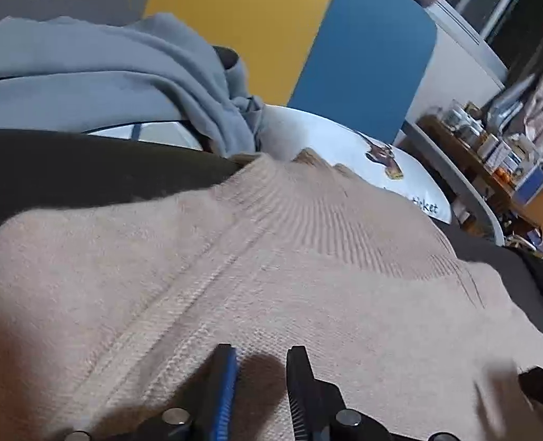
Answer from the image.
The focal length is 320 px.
Query: As seen in the photo, which lies farther from the camera: the beige knit sweater at <319, 281> or the cluttered wooden shelf at <520, 175>?
A. the beige knit sweater B. the cluttered wooden shelf
Result: B.
Query: Which one is more in the foreground, the point at <214, 88> or the crumpled grey-blue garment at <82, 75>?
A. the point at <214, 88> B. the crumpled grey-blue garment at <82, 75>
Result: B.
Query: i need the depth for the point at <119, 201>
A. 11.2 cm B. 17.3 cm C. 26.6 cm D. 7.3 cm
Result: B.
Query: Tell me which of the point at <36, 100> and the point at <335, 36> sits nearer to the lens.
A. the point at <335, 36> B. the point at <36, 100>
Result: B.
Query: What's the distance to the point at <162, 348> from the camera position?
A. 12.1 cm B. 26.3 cm C. 5.5 cm
Result: A.
Query: Checking: how far is the point at <161, 50> from my camera right now?
A. 25.6 cm B. 91.0 cm C. 48.3 cm D. 13.6 cm
Result: C.
Query: Tell me the distance between the camera and the point at <427, 333>.
A. 55.0 cm B. 11.1 cm C. 32.2 cm D. 18.9 cm
Result: D.
Query: Not the pixel distance, the real one: how far is the point at <335, 36> from the crumpled grey-blue garment at <82, 75>?
A. 166.8 cm B. 99.1 cm C. 58.8 cm D. 34.9 cm
Result: C.
